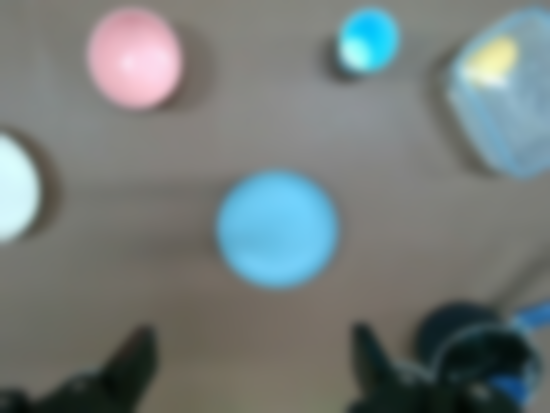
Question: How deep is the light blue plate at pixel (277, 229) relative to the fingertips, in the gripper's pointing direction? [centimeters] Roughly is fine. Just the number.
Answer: 41

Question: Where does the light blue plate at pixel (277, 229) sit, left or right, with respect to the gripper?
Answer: right

